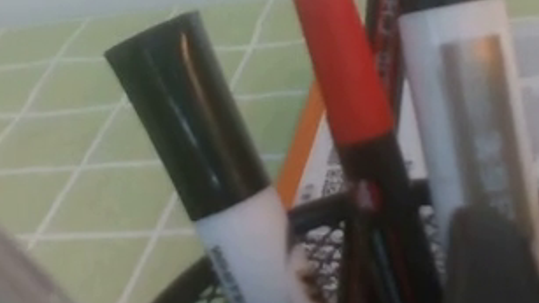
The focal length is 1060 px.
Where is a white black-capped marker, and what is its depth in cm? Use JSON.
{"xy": [453, 27], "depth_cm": 16.1}
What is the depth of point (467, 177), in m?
0.16
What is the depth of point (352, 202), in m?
0.17
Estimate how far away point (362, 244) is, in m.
0.17
